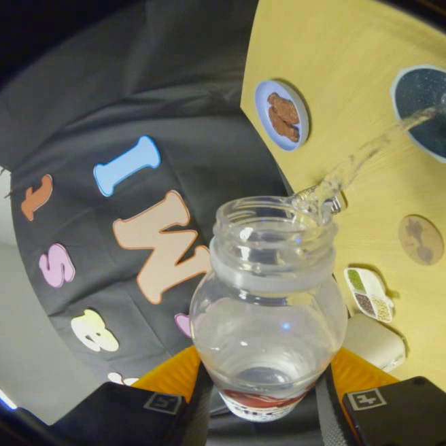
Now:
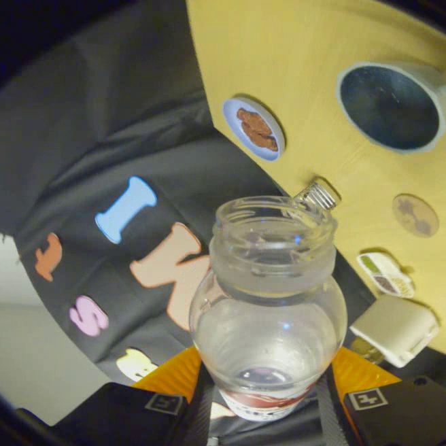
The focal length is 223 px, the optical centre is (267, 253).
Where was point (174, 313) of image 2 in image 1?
[143, 281]
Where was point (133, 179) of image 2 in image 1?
[143, 139]
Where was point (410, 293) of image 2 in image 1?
[388, 318]
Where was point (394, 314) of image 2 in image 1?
[367, 335]
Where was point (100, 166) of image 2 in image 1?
[117, 120]
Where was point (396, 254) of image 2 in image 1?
[386, 276]
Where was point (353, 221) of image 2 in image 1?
[352, 231]
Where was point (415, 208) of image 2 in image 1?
[424, 232]
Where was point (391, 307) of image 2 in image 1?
[365, 328]
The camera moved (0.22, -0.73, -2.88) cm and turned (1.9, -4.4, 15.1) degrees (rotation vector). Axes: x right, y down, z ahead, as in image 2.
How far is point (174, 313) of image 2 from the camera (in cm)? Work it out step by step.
Same point in image 1: (143, 281)
Lens distortion: too large to triangulate
Depth ≈ 76.9 cm
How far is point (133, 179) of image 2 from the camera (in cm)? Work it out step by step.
Same point in image 1: (143, 139)
Lens distortion: too large to triangulate
Depth ≈ 74.1 cm
